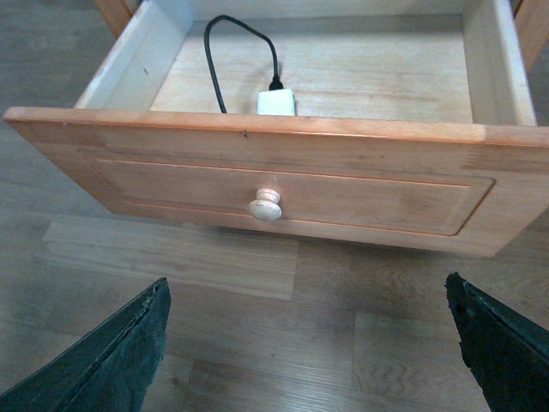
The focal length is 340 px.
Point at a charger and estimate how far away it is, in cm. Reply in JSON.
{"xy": [277, 102], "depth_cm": 33.8}
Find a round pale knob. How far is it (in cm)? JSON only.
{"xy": [266, 206], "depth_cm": 24.9}
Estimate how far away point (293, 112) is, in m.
0.339
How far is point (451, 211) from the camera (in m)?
0.236
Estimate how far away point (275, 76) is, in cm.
37.5
